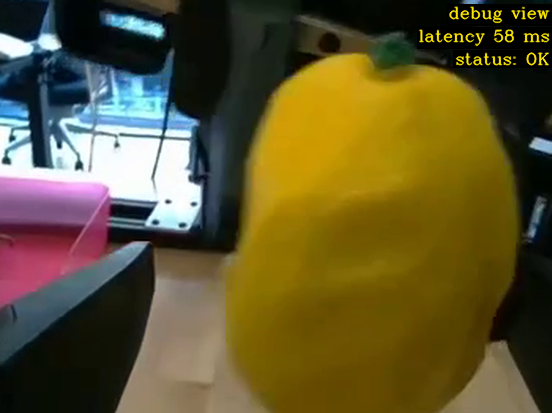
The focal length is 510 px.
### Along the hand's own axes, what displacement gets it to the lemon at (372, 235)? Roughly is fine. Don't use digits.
Three millimetres to the right, twenty-three millimetres up, thirty-two millimetres back.

